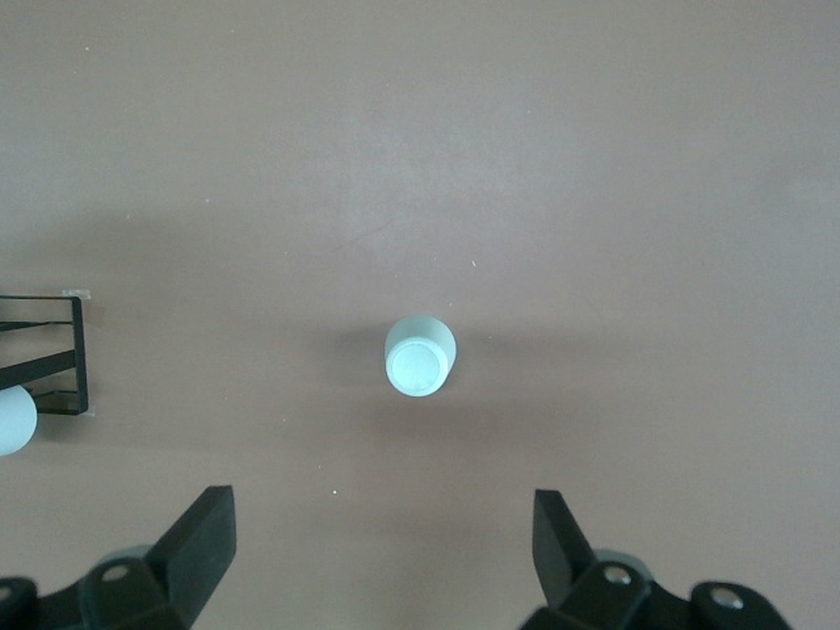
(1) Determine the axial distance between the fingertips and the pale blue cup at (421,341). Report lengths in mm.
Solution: ~301 mm.
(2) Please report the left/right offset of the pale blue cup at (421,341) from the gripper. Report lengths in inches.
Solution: 0.5 in to the right.
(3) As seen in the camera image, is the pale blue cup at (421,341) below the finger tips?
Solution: No.
